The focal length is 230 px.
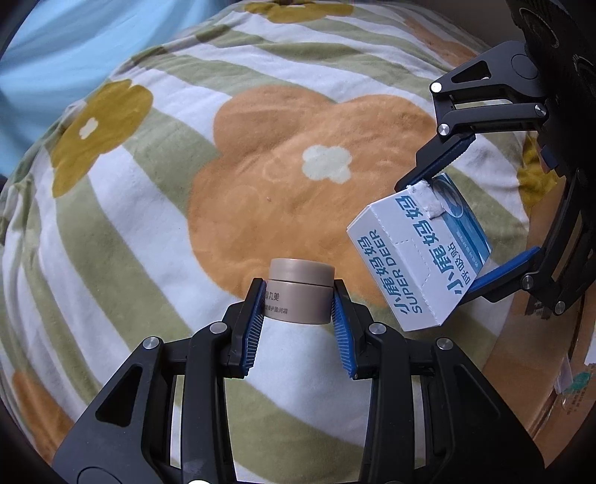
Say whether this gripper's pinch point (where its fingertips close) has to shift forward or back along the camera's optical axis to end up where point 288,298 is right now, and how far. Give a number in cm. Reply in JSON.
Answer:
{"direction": "back", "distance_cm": 3.6}

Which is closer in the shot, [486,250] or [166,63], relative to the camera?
[486,250]

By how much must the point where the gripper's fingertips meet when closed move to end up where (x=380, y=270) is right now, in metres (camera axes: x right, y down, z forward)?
(0.040, -0.013, -0.025)

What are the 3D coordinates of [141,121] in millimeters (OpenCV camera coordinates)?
(-221, -147, 242)

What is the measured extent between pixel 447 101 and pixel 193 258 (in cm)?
22.0

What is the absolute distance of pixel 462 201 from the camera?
12.3 centimetres

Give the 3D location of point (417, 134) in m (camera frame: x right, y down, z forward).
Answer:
(0.129, -0.101, 0.212)

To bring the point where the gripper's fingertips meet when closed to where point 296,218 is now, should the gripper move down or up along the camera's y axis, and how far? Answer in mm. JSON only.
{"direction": "up", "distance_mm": 41}

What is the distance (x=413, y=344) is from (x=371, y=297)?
0.282 ft

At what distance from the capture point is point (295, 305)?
94mm

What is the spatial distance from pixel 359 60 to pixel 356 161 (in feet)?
0.663

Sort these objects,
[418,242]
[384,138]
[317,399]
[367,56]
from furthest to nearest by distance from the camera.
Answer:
[367,56], [384,138], [317,399], [418,242]

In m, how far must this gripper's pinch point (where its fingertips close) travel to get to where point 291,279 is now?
0.036

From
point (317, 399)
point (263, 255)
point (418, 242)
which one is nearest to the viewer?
point (418, 242)

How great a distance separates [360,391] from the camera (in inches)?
5.07

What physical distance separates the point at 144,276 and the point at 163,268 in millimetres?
23

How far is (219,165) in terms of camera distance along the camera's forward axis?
0.211 m

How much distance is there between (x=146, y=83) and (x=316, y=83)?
0.296 meters

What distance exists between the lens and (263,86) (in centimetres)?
25.3

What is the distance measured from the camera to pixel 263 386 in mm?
134

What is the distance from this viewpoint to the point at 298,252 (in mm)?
174

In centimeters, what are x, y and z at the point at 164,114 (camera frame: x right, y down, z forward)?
(-18.0, -15.0, 24.1)

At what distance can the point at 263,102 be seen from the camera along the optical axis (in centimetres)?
23.8

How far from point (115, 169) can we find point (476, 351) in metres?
0.432

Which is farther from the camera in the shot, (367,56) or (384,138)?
(367,56)

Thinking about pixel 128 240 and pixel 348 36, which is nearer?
pixel 128 240

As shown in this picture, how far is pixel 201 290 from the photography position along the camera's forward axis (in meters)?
0.170
